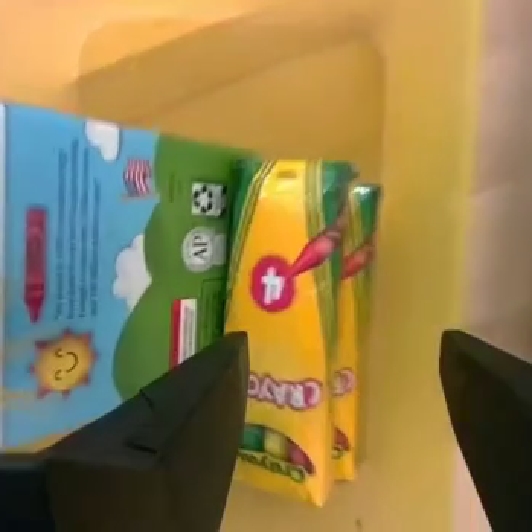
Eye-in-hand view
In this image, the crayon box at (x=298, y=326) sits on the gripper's left.
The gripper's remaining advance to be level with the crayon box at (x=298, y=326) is 21mm.
